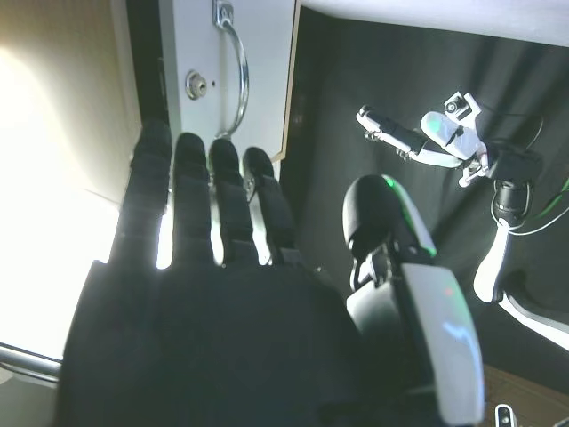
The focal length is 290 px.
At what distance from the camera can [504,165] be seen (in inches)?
17.85

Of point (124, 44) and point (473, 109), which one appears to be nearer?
point (124, 44)

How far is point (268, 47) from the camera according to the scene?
13.88 inches

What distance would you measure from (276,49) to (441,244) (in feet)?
2.899

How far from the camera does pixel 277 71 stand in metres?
0.398

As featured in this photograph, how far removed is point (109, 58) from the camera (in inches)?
8.35

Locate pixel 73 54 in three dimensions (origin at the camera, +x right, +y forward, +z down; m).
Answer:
(-0.175, 0.220, -0.144)

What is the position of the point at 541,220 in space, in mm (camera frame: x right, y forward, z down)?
(486, 511, -18)

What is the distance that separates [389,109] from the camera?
88.1 centimetres

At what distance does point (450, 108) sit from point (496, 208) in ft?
0.702

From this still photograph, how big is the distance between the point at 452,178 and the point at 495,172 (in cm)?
46.6

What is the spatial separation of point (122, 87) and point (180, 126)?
0.054 metres

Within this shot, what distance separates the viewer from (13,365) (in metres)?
0.309

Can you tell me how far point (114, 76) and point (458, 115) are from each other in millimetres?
526

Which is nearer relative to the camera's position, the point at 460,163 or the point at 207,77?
the point at 207,77

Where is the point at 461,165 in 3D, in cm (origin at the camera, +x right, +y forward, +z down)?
(29.7, 46.7, -10.9)

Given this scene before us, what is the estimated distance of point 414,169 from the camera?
922mm

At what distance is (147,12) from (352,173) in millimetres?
894

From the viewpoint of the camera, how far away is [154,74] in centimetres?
21.4

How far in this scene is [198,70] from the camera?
0.239 m
